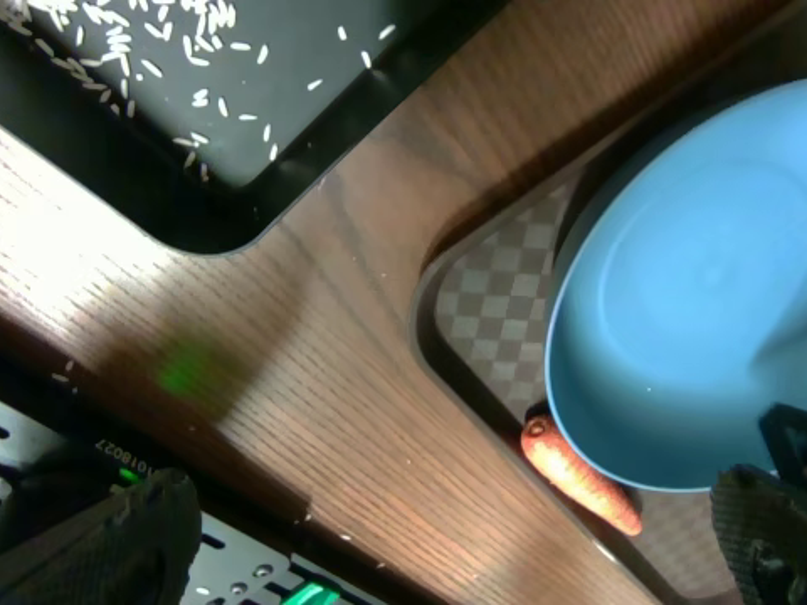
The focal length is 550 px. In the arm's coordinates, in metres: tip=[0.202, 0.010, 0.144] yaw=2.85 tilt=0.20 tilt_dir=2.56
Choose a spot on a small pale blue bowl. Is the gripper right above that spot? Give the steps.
Small pale blue bowl: pixel (774, 274)
Spot straight below the gripper: (379, 207)
Gap right in the image ≈ 0.195 m
Gap up in the image ≈ -0.043 m
Image right, in the arm's axes = (cos(yaw), sin(yaw)) = (cos(2.85), sin(2.85)) = (-0.958, 0.287)
Image up, in the arm's axes = (-sin(yaw), cos(yaw)) = (-0.287, -0.958)
Move = gap right * image right + gap up * image up = 0.195 * (-0.958, 0.287) + (-0.043) * (-0.287, -0.958) = (-0.174, 0.097) m
Target = tip + move = (0.202, 0.010) + (-0.174, 0.097) = (0.028, 0.107) m
Distance to move = sqrt((-0.174)^2 + 0.097^2) = 0.199 m
Lined up (within 0.02 m)? 0.199 >= 0.02, so no
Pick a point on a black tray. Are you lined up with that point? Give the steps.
Black tray: pixel (205, 219)
Spot straight below the gripper: (379, 207)
Gap right in the image ≈ -0.063 m
Gap up in the image ≈ 0.006 m (measured in the arm's xy plane; from this camera angle, the point appears below the landing spot)
Image right, in the arm's axes = (cos(yaw), sin(yaw)) = (cos(2.85), sin(2.85)) = (-0.958, 0.287)
Image up, in the arm's axes = (-sin(yaw), cos(yaw)) = (-0.287, -0.958)
Move = gap right * image right + gap up * image up = -0.063 * (-0.958, 0.287) + 0.006 * (-0.287, -0.958) = (0.059, -0.024) m
Target = tip + move = (0.202, 0.010) + (0.059, -0.024) = (0.261, -0.014) m
Distance to move = sqrt(0.059^2 + (-0.024)^2) = 0.064 m
Lined up (within 0.02 m)? 0.064 >= 0.02, so no
